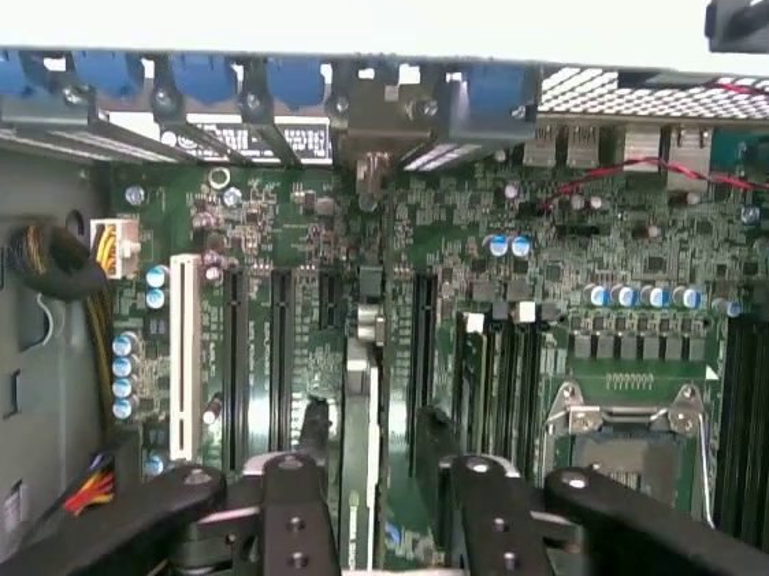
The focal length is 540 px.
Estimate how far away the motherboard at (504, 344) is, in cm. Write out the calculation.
Actual size ≈ 27.4 cm
Opposite edges: (115, 379), (730, 324)
Size in pixels = √((730 − 115)² + (379 − 324)²) = 617 px
Depth = focal length × actual size ÷ size in pixels = 540 × 27.4 ÷ 617 = 24.0 cm
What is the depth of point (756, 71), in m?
0.085
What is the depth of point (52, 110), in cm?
12.1
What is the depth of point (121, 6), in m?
0.080
